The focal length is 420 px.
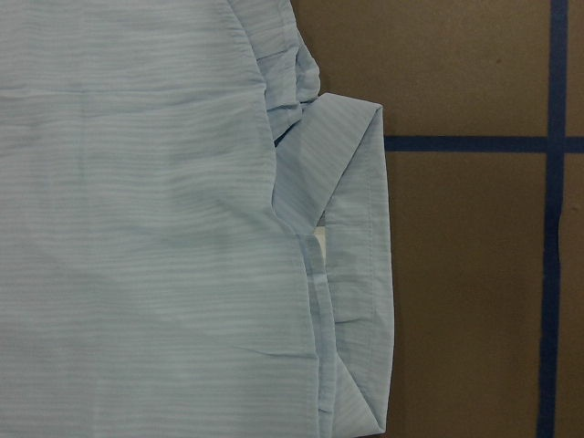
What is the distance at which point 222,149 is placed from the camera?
10.94 inches

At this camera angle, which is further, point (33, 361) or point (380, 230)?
point (33, 361)

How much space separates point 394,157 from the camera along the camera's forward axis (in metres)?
0.265

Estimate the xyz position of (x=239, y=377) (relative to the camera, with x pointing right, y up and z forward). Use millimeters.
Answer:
(-35, -104, 274)

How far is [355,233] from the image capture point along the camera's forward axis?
264 mm

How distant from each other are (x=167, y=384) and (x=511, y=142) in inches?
10.53

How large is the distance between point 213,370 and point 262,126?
0.163 metres

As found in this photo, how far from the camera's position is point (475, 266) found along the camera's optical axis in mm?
254

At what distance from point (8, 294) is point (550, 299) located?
36.0 cm

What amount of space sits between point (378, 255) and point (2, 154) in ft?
0.908

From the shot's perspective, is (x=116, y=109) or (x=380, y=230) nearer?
(x=380, y=230)

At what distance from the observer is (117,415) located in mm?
285

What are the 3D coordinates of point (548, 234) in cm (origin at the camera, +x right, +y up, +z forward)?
(15.0, -1.0, 24.8)

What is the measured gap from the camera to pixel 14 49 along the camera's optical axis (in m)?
0.309

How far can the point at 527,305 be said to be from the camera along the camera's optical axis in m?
0.248

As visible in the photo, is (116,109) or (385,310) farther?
(116,109)

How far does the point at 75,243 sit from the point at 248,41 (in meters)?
0.183

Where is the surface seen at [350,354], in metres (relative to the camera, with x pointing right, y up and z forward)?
(0.036, -0.086, 0.264)

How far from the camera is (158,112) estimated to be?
0.932 ft

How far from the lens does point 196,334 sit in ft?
0.921

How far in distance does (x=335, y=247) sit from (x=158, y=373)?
146 millimetres
